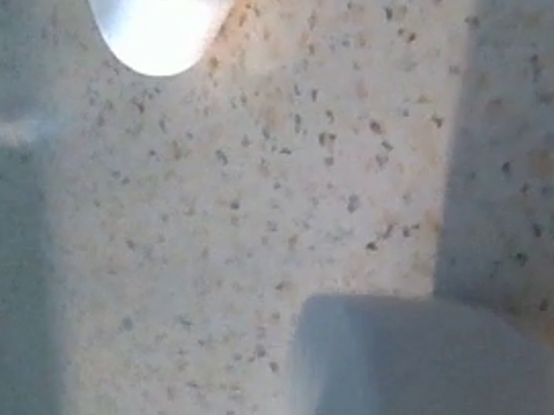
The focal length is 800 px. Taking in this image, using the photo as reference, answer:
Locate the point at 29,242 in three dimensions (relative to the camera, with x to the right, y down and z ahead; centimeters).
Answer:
(-9.0, 1.3, 31.4)

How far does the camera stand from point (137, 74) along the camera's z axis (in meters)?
0.21

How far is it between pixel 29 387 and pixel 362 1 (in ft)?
0.90

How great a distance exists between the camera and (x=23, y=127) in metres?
0.30

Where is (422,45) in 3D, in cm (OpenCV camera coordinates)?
(2.2, -2.4, 11.8)

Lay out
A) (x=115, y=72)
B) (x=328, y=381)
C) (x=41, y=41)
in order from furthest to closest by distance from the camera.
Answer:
(x=41, y=41) → (x=115, y=72) → (x=328, y=381)

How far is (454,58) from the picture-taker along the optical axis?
0.11 m

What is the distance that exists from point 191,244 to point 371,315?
4.22 inches

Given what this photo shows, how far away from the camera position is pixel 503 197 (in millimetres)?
108

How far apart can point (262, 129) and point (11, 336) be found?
0.796ft

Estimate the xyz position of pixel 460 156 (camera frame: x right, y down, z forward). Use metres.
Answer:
(0.027, -0.007, 0.114)

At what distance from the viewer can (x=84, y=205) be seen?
10.10 inches

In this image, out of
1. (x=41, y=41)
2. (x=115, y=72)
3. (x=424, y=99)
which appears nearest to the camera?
(x=424, y=99)

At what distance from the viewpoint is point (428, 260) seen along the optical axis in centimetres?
12.3

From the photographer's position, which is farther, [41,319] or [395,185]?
[41,319]

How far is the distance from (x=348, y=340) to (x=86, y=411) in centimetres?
22.0

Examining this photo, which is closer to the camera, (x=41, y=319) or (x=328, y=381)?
(x=328, y=381)

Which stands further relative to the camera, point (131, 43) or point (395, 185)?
point (131, 43)

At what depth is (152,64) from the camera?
16.2cm

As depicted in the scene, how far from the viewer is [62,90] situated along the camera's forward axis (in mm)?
258

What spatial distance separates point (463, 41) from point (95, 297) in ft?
0.59

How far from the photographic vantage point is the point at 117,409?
0.26 meters

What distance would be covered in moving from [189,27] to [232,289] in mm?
59
